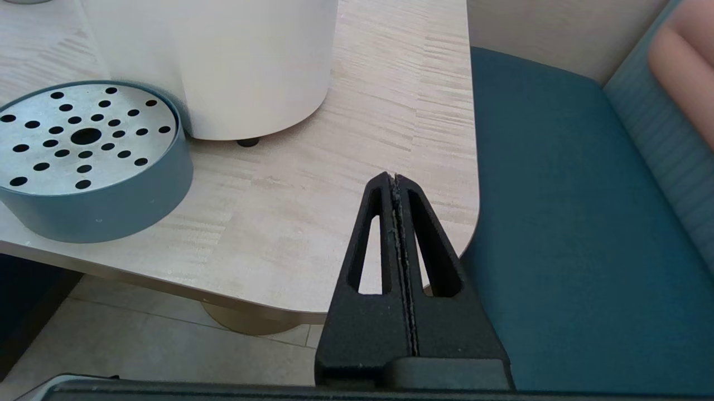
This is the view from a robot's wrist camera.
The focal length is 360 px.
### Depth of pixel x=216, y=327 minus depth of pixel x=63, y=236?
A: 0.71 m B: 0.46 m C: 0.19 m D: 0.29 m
A: 0.71 m

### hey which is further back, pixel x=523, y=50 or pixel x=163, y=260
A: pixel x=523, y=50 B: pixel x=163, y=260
A: pixel x=523, y=50

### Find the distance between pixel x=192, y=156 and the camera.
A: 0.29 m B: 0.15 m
A: 0.29 m

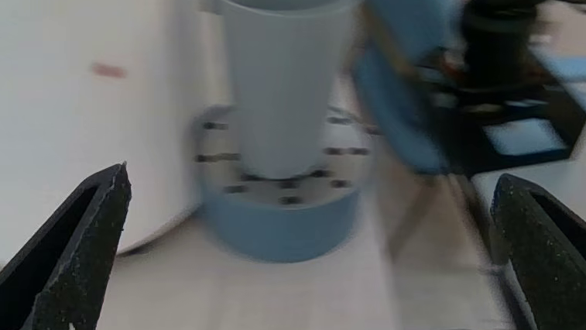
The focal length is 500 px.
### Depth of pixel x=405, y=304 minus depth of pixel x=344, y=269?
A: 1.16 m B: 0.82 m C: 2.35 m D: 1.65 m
B: 0.82 m

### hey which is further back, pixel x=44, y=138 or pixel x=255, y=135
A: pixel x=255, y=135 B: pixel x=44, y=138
A: pixel x=255, y=135

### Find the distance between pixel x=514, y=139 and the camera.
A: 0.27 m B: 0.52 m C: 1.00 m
B: 0.52 m

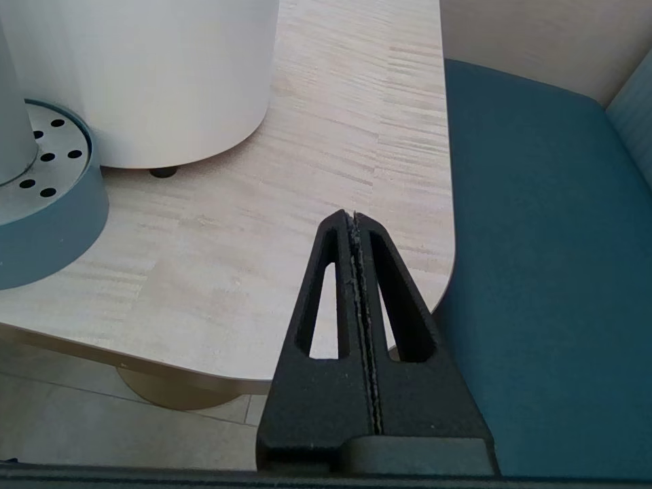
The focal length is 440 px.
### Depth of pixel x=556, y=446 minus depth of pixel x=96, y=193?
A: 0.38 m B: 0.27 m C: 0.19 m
B: 0.27 m

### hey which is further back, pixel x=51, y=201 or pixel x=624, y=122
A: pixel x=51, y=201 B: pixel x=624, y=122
B: pixel x=624, y=122

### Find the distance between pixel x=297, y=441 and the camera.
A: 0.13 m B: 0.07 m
B: 0.07 m

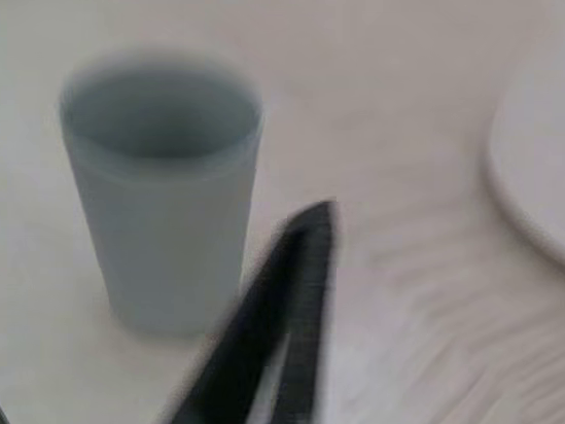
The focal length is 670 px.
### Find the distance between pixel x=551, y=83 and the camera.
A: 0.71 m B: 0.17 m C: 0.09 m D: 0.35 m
D: 0.35 m

